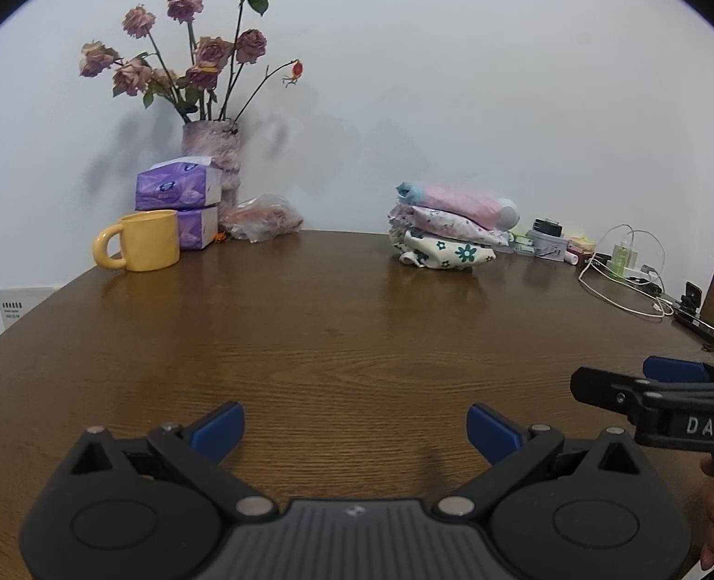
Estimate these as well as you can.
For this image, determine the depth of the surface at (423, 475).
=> 6.3 inches, roughly.
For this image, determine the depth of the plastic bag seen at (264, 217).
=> 24.2 inches, roughly.
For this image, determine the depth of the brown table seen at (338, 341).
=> 11.4 inches, roughly.
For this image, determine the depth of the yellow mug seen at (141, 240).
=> 16.2 inches, roughly.
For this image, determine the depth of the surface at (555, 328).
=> 14.5 inches, roughly.
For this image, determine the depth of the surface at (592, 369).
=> 5.6 inches, roughly.
